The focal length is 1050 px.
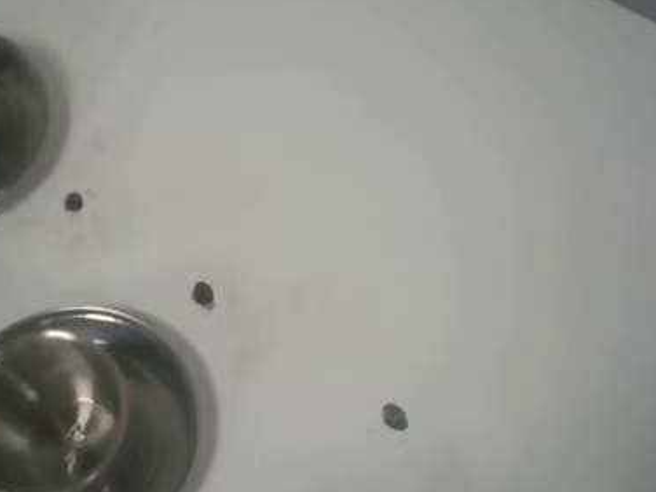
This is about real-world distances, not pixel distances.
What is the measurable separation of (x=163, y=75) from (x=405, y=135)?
10.6cm

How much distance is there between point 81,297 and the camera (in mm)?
400

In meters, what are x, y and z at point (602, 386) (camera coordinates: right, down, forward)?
(0.097, 0.050, 0.374)

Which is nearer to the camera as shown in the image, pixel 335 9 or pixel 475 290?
pixel 475 290

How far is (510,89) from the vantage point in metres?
0.43

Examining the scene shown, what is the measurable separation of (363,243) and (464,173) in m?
0.05

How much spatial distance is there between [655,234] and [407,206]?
0.09 meters

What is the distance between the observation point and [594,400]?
0.37 m

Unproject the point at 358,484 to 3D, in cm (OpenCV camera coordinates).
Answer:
(1.1, 8.3, 36.3)

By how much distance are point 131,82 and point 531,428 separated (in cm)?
21.6

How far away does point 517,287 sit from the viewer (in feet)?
1.29

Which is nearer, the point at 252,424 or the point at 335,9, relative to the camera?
the point at 252,424

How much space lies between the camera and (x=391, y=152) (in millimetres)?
422

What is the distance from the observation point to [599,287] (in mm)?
391

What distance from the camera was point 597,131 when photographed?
420mm

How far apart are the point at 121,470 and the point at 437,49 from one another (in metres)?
0.21

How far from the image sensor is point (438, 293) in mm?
393

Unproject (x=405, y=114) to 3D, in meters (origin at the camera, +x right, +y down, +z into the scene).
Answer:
(0.031, -0.053, 0.430)

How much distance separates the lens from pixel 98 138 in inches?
17.03

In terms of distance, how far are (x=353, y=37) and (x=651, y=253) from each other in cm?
15.1
